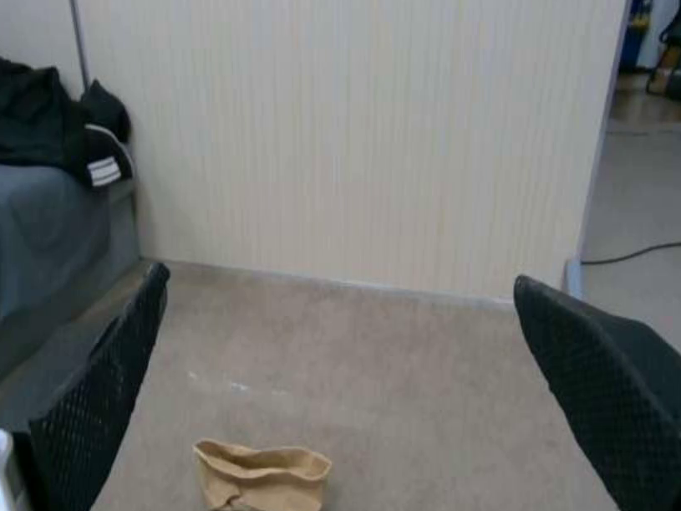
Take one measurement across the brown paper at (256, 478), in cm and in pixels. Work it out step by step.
Actual size ≈ 18.5 cm
Opposite edges: (199, 468), (322, 491)
Size in pixels = √((322 - 199)² + (491 - 468)²) = 125 px
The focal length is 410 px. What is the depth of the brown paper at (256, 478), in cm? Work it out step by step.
Distance = focal length · actual size / size in pixels = 410 · 18.5 / 125 = 60.7 cm
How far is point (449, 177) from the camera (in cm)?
100.3
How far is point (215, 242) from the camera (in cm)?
121.3
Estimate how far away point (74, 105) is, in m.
1.12
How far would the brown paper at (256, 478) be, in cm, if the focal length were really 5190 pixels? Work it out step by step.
Distance = focal length · actual size / size in pixels = 5190 · 18.5 / 125 = 768.1 cm
